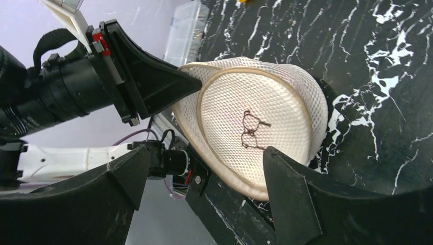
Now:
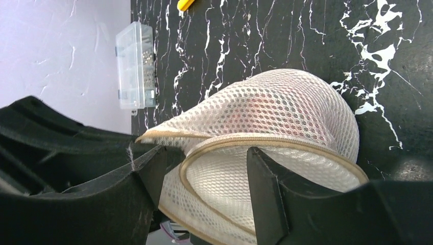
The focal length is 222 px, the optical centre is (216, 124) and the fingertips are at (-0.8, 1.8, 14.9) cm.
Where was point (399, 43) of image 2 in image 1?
[402, 76]
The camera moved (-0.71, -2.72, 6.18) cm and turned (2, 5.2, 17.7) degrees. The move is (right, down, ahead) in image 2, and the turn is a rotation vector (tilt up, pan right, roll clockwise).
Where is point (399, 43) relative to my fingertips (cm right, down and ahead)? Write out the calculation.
In image 1: (402, 76)
Lens distortion: small
With the camera's turn undone = (402, 76) rotated by (-2, -5.2, -17.7) degrees = (349, 39)
Parallax in x = 349 - 399 = -50 px
Pixels from centre = 349 - 216 = 133 px
Depth = (focal length * move right - pixels from centre * move ahead) / parallax = (222 * (-0.71) - 133 * 6.18) / (-50) = (-157.62 - 821.94) / (-50) = -979.56 / (-50) = 19.6 cm
Right of the camera ~ 16.3 cm
Down from the camera ~ -7.3 cm
Offset = (right, down, depth) - fingertips = (16.3, -7.3, 19.6) - (-0.8, 1.8, 14.9) = (17.1, -9.1, 4.7) cm
Would the fingertips close on that exact spot? no
